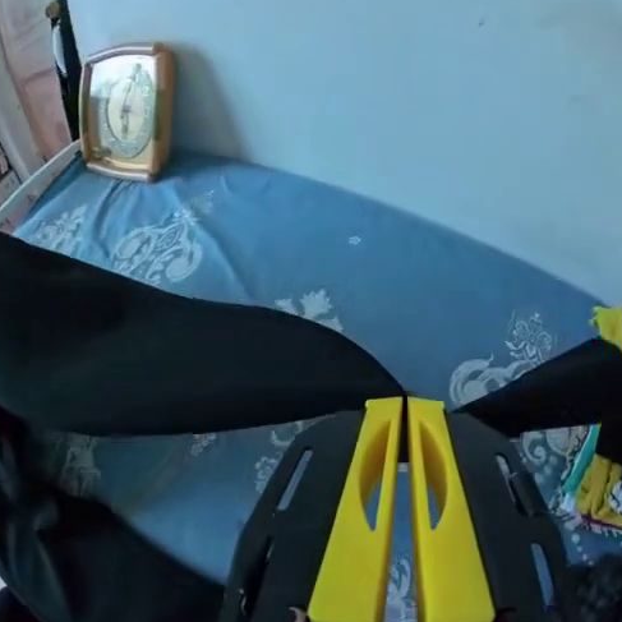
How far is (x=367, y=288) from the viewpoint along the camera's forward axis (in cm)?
62.5

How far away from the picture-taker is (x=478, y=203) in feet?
2.117

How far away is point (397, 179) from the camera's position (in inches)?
28.07

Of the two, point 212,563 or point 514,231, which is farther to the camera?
point 514,231

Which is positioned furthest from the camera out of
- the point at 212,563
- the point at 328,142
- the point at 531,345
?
the point at 328,142

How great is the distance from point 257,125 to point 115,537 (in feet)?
2.726

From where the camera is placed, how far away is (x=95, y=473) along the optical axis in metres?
0.479

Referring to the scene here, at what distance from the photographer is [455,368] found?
1.708ft

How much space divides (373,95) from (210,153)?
479mm

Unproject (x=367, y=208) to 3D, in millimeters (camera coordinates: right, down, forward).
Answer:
(109, -216, 746)

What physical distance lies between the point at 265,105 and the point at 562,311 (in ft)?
2.454

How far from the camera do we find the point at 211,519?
0.427 meters

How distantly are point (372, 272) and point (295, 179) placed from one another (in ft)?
1.080

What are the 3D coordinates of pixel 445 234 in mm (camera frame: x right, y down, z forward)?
(260, -164, 693)

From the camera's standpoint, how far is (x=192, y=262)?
2.317 feet

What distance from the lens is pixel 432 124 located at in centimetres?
59.6

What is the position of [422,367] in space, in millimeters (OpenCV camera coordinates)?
(169, 83, 527)

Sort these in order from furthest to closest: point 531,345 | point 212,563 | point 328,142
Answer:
point 328,142 → point 531,345 → point 212,563

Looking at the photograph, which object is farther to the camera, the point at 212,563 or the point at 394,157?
the point at 394,157

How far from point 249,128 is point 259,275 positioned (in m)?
0.400

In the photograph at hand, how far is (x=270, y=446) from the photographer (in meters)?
0.481

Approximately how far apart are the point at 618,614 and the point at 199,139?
48.64 inches

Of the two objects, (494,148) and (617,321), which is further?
(494,148)
